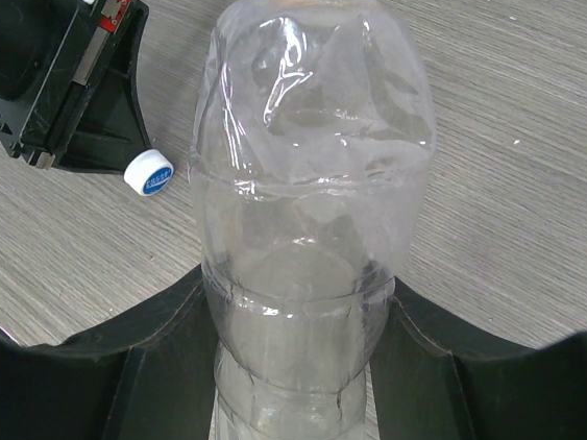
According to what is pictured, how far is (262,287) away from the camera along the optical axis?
0.392 ft

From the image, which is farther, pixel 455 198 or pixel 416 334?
pixel 455 198

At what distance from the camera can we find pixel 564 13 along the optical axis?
26.4cm

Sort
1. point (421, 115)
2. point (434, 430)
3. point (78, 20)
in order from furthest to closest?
point (421, 115)
point (78, 20)
point (434, 430)

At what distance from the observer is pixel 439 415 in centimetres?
6.6

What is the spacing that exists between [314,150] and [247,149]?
2.2cm

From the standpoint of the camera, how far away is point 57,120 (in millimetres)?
201

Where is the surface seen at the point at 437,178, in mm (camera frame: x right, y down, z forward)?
(91, -26, 255)

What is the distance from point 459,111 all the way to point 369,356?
19.6 cm

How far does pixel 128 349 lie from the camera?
0.068 metres

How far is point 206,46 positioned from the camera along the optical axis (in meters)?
0.314

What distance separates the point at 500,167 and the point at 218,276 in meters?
0.201

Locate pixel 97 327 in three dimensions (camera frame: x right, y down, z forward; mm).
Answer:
(-40, 22, 85)

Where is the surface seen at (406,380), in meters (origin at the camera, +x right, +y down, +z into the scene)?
(0.024, 0.035, 0.087)

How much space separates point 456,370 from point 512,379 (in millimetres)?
15

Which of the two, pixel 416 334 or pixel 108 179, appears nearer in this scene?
pixel 416 334

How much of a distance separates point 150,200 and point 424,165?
0.621ft

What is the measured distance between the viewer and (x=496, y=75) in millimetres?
263

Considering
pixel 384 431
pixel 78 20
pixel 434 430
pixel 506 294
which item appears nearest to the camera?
pixel 434 430

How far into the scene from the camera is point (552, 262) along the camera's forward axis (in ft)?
0.756

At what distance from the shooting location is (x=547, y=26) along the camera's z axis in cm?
26.4

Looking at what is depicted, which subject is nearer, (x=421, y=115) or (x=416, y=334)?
(x=416, y=334)

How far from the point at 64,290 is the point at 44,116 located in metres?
0.144
